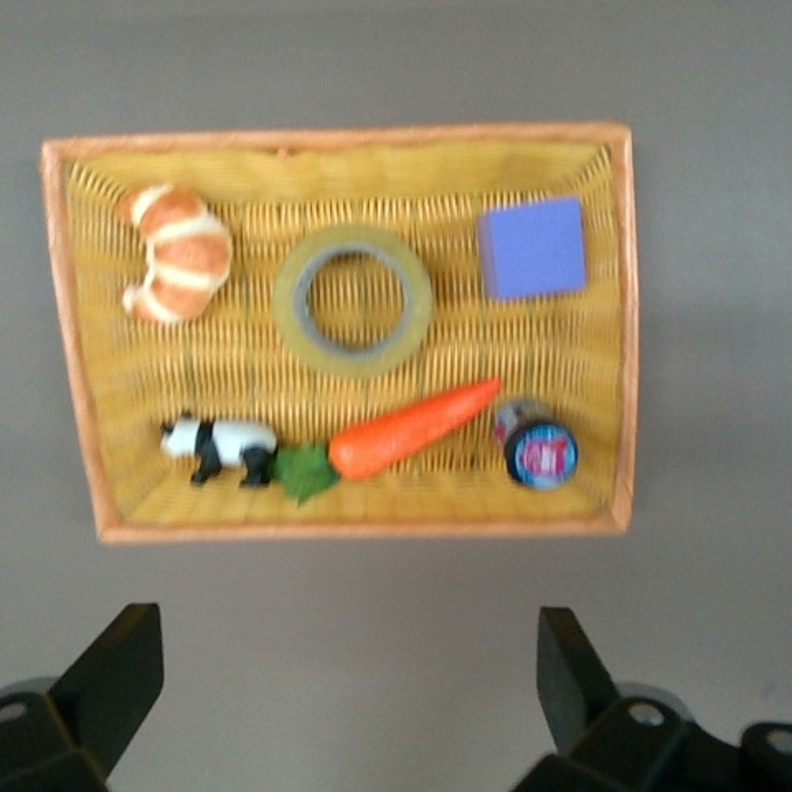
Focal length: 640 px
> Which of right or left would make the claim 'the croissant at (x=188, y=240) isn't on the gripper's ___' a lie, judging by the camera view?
left
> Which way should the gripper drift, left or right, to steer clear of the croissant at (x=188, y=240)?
right
